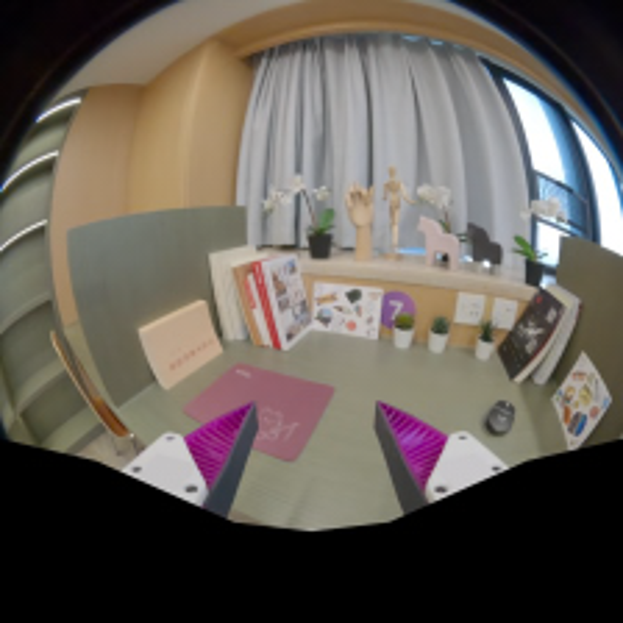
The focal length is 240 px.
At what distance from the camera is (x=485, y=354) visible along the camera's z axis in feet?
1.77

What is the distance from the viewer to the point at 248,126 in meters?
0.90

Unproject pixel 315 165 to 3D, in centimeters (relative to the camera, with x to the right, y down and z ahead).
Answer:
(1.7, -65.1, 95.4)

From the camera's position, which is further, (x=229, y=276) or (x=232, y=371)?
(x=229, y=276)

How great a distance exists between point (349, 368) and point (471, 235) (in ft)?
1.73

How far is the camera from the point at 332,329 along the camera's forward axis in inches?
29.79

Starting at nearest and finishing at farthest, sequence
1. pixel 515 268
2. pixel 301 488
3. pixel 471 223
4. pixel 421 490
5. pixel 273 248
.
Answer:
pixel 421 490 → pixel 301 488 → pixel 471 223 → pixel 515 268 → pixel 273 248

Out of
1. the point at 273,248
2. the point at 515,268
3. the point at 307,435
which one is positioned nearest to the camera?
the point at 307,435

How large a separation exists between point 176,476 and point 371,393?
1.539 feet

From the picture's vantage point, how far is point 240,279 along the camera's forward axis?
24.66 inches

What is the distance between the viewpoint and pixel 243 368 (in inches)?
22.65

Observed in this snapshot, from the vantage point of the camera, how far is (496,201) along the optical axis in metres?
0.70

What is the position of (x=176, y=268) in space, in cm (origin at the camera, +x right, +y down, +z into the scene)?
(-33.4, -10.5, 52.9)

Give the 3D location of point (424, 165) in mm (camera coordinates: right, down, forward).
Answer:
(494, -639, 845)

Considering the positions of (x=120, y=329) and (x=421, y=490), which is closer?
(x=421, y=490)

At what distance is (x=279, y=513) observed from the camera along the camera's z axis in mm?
239

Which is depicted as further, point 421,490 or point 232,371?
point 232,371

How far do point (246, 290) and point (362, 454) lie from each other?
1.593ft

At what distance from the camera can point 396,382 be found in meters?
0.51

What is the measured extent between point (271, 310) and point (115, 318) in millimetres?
390

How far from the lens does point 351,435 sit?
0.38m

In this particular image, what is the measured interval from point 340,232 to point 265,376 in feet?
2.27

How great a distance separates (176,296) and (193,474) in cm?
56.6
